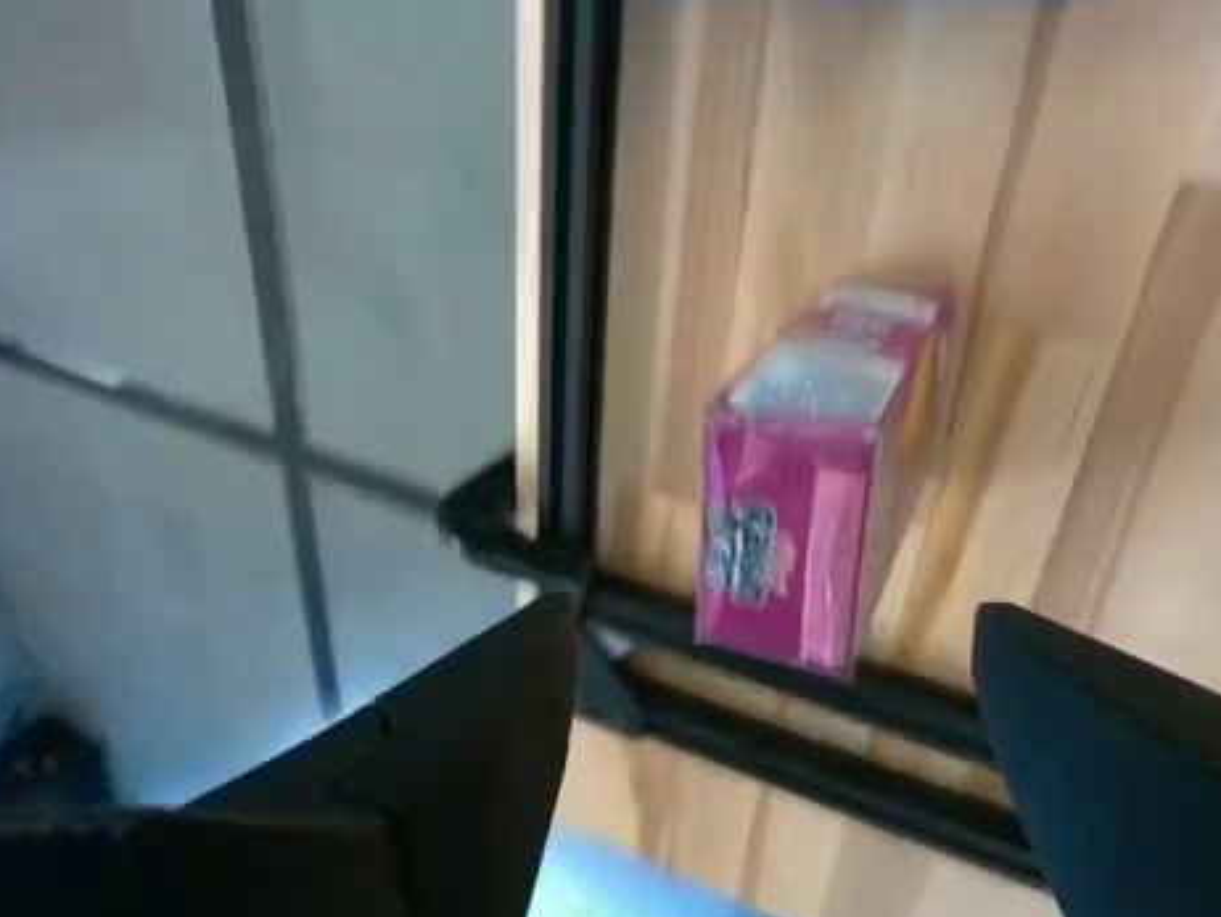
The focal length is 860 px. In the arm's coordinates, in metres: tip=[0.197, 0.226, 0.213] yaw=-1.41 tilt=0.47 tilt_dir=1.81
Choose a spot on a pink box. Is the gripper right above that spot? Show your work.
Pink box: pixel (810, 476)
Where the gripper would land: (1017, 331)
Error right in the image ≈ -0.025 m
Error up in the image ≈ -0.011 m
Image right, in the arm's axes = (cos(yaw), sin(yaw)) = (cos(-1.41), sin(-1.41)) = (0.160, -0.987)
Image up, in the arm's axes = (-sin(yaw), cos(yaw)) = (0.987, 0.160)
Move = error right × image right + error up × image up = -0.025 × (0.160, -0.987) + (-0.011) × (0.987, 0.160) = (-0.015, 0.023) m
New position = tip + move = (0.197, 0.226) + (-0.015, 0.023) = (0.182, 0.249) m
Distance to move = √((-0.015)² + 0.023²) = 0.027 m
Lined up (within 0.02 m)? 0.027 ≥ 0.02, so no
